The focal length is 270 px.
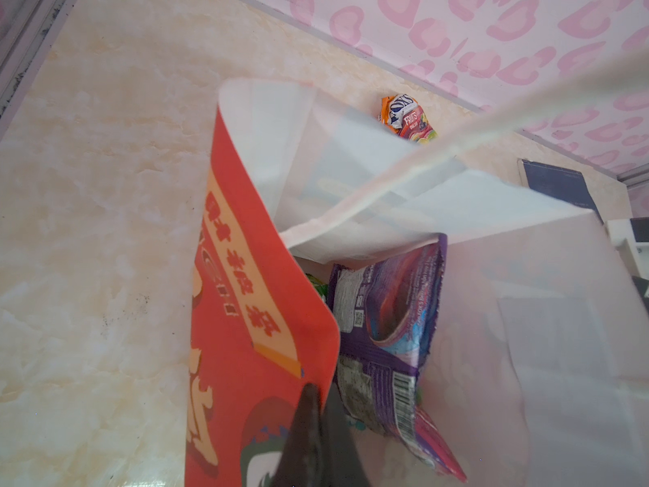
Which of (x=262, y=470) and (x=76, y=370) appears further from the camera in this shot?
(x=76, y=370)

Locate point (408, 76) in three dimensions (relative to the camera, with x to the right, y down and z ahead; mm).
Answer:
(155, -289, 506)

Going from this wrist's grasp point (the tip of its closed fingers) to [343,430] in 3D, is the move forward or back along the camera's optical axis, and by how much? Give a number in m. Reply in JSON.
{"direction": "back", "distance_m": 0.023}

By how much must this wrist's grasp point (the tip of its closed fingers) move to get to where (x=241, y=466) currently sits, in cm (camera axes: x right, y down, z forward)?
(-3.1, 3.5, 1.7)

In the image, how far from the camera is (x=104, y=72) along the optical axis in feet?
1.047

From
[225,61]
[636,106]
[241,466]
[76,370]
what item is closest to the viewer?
[241,466]

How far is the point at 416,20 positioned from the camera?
1.451 ft

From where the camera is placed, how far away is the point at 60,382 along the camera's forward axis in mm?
244

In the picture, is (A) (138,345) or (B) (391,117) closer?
(A) (138,345)

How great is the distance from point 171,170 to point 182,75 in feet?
0.421

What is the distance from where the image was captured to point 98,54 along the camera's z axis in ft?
1.055

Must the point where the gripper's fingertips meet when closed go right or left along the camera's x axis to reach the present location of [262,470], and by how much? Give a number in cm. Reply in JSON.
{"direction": "left", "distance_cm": 2.0}

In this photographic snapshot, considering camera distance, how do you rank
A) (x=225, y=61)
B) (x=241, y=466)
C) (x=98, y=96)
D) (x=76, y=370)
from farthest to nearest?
1. (x=225, y=61)
2. (x=98, y=96)
3. (x=76, y=370)
4. (x=241, y=466)

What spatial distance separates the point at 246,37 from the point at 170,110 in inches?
6.45

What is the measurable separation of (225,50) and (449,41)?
0.368m

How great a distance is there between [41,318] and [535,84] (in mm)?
793

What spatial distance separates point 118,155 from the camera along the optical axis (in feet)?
0.996

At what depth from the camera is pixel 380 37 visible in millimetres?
474

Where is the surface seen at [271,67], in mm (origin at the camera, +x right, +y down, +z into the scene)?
(-80, -245, 403)

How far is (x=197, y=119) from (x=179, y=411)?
1.033 feet

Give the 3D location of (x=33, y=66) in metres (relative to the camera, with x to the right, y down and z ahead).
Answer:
(-0.329, -0.187, 0.299)

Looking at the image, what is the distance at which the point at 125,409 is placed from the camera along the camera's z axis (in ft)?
0.838

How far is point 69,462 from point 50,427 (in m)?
0.034

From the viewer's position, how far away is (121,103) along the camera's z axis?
318mm

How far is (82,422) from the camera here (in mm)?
243

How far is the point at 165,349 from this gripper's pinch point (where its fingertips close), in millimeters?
249
